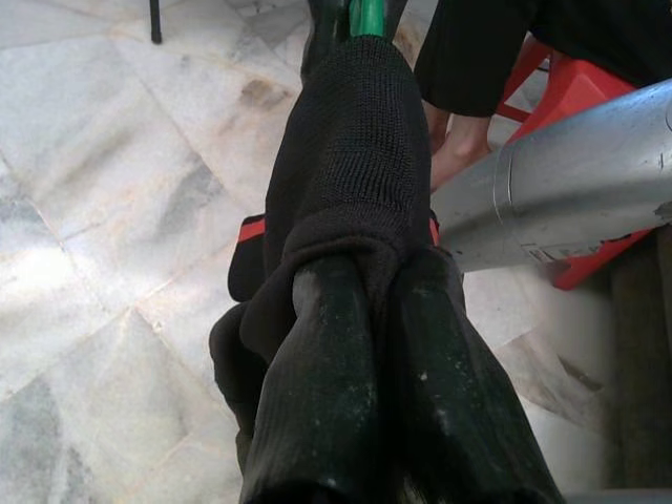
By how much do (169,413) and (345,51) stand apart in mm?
704

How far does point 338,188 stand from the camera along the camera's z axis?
0.090m

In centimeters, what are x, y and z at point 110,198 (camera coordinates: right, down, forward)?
(-43.5, -10.7, 80.5)

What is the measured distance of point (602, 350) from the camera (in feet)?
2.912

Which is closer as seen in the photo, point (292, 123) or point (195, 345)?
point (292, 123)

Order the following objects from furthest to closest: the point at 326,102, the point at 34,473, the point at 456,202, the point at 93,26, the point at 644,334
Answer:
the point at 93,26
the point at 644,334
the point at 34,473
the point at 456,202
the point at 326,102

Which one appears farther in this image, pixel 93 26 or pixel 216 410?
pixel 93 26

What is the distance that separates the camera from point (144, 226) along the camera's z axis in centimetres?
79.4

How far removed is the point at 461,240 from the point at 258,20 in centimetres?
94.9

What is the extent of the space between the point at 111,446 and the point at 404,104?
2.416 feet

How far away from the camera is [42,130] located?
0.839 meters

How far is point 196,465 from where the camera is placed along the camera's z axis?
0.656 meters

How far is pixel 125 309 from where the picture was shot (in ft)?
2.397

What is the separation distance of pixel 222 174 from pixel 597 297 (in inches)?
33.65

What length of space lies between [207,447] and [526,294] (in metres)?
0.690

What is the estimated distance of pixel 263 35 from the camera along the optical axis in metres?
1.018

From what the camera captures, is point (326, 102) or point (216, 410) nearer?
point (326, 102)

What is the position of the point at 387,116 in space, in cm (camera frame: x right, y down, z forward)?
(1.2, -3.3, 9.9)

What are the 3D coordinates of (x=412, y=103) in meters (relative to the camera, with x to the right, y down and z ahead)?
(0.020, -0.040, 0.110)

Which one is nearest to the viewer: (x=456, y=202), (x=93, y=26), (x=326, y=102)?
(x=326, y=102)

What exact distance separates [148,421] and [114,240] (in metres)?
0.329

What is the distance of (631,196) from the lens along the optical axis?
0.783 feet

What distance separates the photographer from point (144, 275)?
75.8 cm
